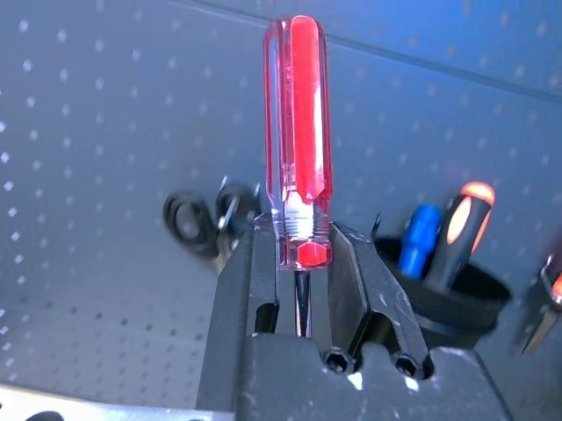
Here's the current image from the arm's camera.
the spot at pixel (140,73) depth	231 mm
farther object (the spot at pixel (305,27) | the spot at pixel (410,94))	the spot at pixel (410,94)
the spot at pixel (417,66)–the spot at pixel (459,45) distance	27 mm
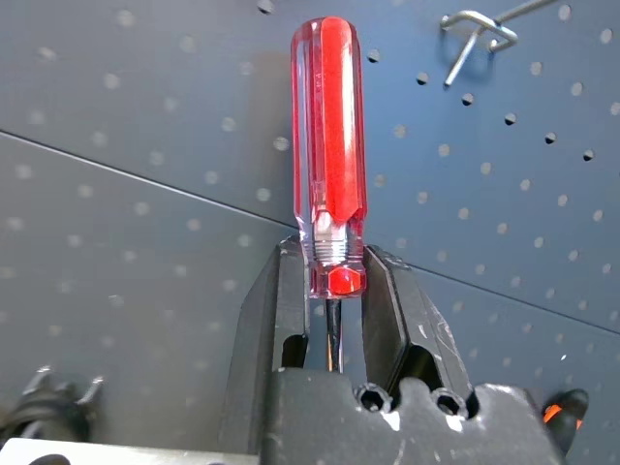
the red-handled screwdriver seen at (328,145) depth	115 mm
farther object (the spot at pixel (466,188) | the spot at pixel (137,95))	the spot at pixel (466,188)
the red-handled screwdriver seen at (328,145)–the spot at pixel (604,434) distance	278 mm
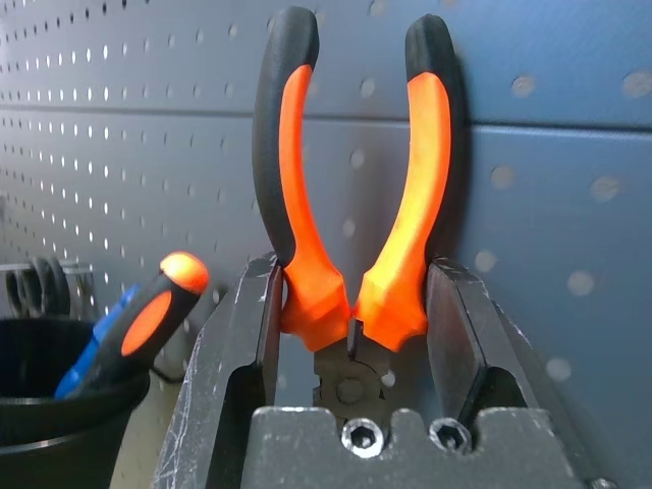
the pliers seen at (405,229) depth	126 mm
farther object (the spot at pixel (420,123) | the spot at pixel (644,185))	the spot at pixel (420,123)
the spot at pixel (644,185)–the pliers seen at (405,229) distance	60 mm
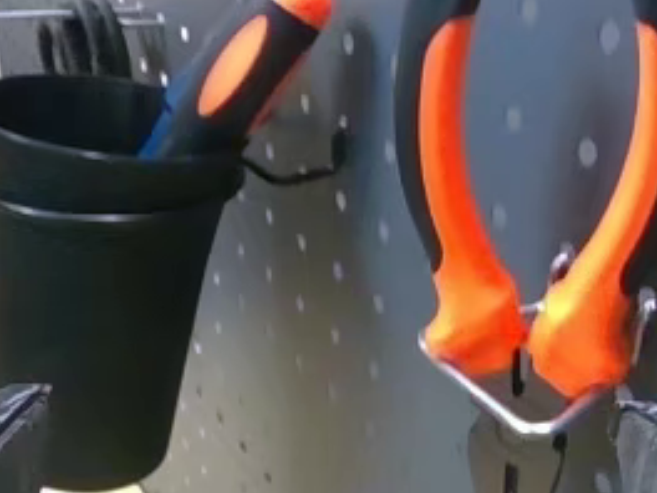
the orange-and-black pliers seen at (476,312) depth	215 mm
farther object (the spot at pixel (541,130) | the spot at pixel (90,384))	the spot at pixel (90,384)
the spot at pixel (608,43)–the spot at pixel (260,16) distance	96 mm
